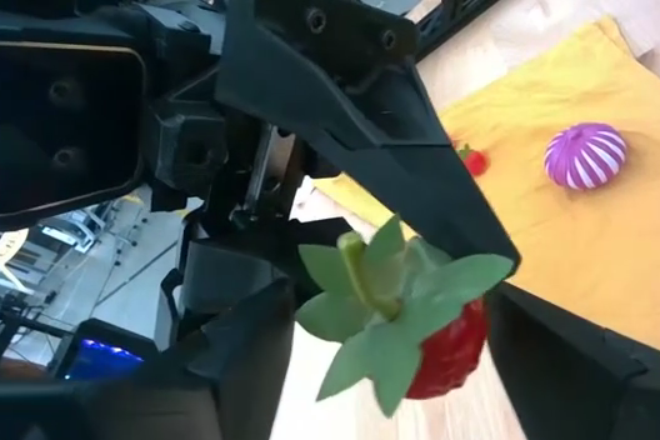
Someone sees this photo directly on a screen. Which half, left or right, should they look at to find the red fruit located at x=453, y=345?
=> Right.
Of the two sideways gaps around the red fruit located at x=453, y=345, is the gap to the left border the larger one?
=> Yes.
